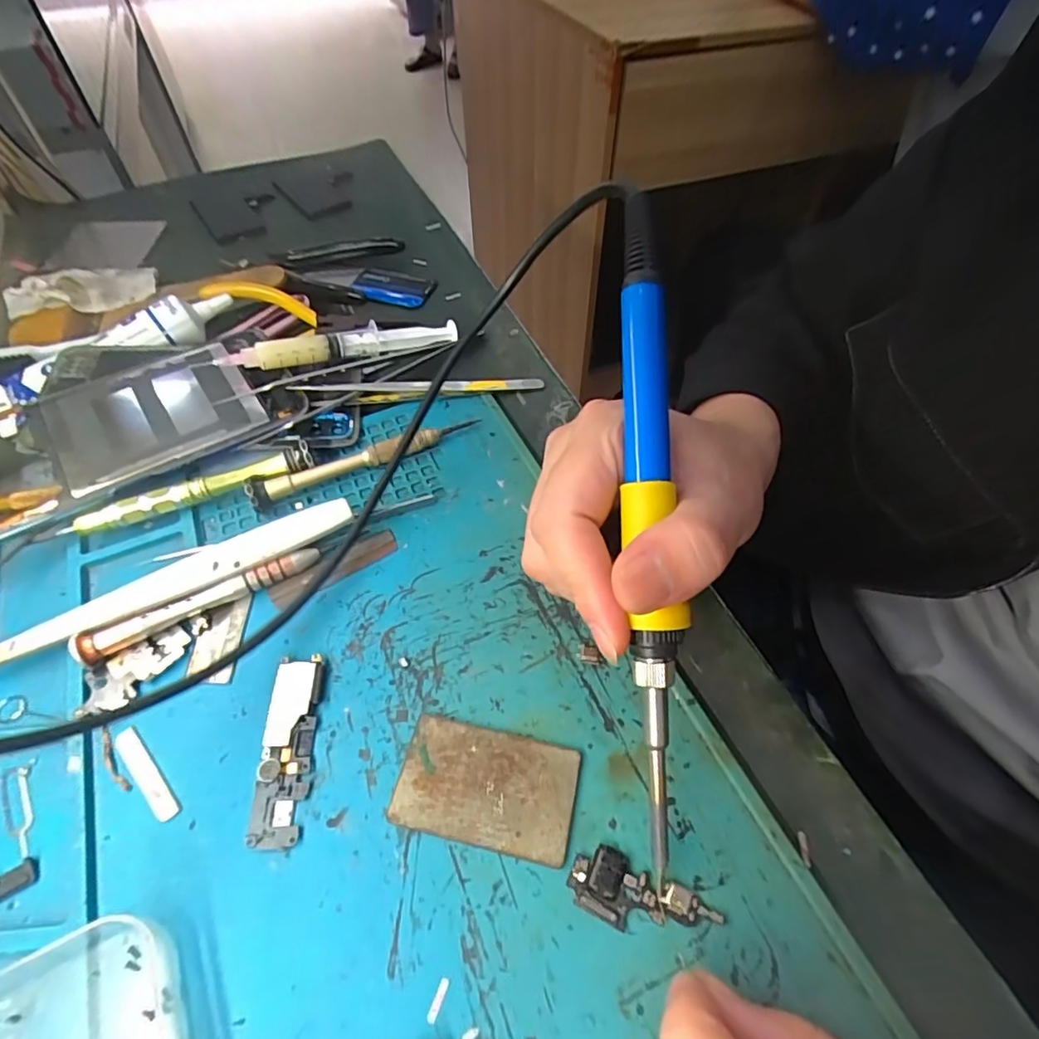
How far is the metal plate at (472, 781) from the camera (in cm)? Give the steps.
Edge pixels: (402, 766), (573, 811)
Real size parallel to the image plane ~ 6.1 cm
Size in the image = sqrt((573 - 402)**2 + (811 - 766)**2) = 177 px
Focal length ~ 560 px
Distance = focal length * real size / size in the image = 560 * 6.1 / 177 = 19.3 cm
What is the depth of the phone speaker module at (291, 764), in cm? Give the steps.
Edge pixels: (301, 660), (273, 850)
Real size parallel to the image plane ~ 7.0 cm
Size in the image = sqrt((301 - 273)**2 + (850 - 660)**2) = 192 px
Distance = focal length * real size / size in the image = 560 * 7.0 / 192 = 20.4 cm
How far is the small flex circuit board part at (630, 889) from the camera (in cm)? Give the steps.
Edge pixels: (594, 851), (724, 923)
Real size parallel to the image plane ~ 4.6 cm
Size in the image = sqrt((724 - 594)**2 + (923 - 851)**2) = 149 px
Distance = focal length * real size / size in the image = 560 * 4.6 / 149 = 17.3 cm
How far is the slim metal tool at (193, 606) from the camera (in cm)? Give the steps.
Edge pixels: (72, 656), (319, 560)
Real size parallel to the image plane ~ 10.8 cm
Size in the image = sqrt((319 - 72)**2 + (656 - 560)**2) = 265 px
Distance = focal length * real size / size in the image = 560 * 10.8 / 265 = 22.8 cm
